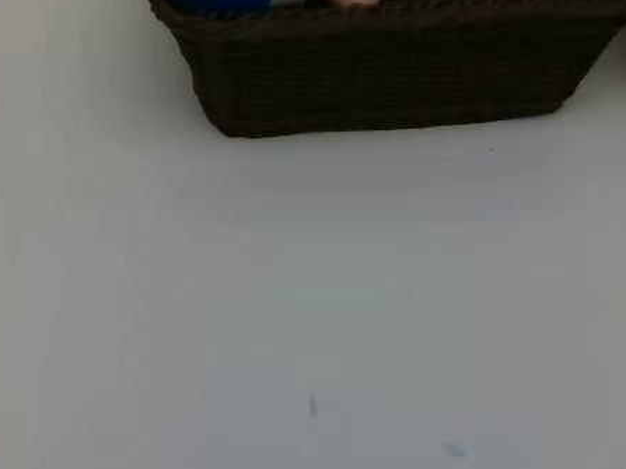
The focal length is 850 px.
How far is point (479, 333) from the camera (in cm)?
45.5
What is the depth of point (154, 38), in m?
0.58
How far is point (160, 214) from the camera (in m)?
0.50
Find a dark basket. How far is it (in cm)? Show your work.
Location: (392, 60)
Edge pixels: (179, 51), (602, 51)
Size in the image = 602 - 179 = 423 px
True size ≈ 24.8 cm
Depth = focal length × true size / size in the image = 850 × 24.8 / 423 = 49.8 cm
